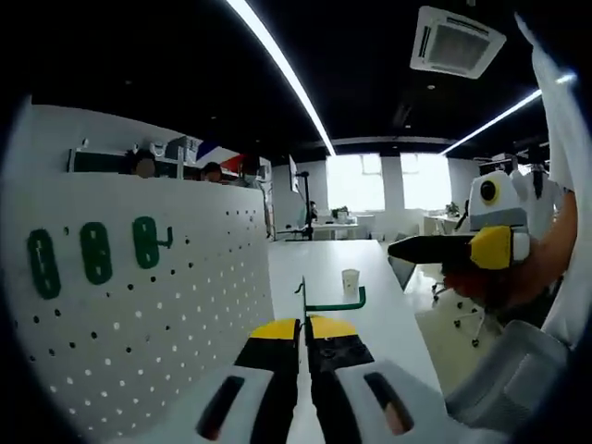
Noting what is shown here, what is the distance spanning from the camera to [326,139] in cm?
392.2

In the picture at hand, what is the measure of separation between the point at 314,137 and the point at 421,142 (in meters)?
3.192

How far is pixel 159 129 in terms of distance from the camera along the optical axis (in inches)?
85.58

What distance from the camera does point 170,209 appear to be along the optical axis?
0.526 ft

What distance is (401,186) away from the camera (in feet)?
16.623

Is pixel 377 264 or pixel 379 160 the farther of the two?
pixel 379 160

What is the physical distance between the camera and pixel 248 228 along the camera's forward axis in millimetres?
307

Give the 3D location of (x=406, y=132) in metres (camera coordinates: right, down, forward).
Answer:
(2.669, -2.311, 3.938)

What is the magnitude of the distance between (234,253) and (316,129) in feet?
12.017

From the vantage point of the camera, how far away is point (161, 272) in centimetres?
14.5

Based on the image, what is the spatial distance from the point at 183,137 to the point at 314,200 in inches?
157.19

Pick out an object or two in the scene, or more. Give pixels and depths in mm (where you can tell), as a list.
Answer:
- long white table (370, 324): 485 mm
- green hook assembly (330, 307)
- paper cup (350, 281): 706 mm
- white perforated mounting plate (176, 314): 154 mm

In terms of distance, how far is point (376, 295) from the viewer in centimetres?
65.6

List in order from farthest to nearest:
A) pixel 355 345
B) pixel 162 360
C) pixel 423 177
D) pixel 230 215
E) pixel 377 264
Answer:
pixel 423 177 → pixel 377 264 → pixel 230 215 → pixel 162 360 → pixel 355 345

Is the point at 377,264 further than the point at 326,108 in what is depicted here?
No

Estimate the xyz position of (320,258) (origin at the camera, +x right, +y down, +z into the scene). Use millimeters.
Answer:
(140, 216, 1275)

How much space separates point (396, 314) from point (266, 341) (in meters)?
0.579

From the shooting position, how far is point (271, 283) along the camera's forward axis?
876 millimetres
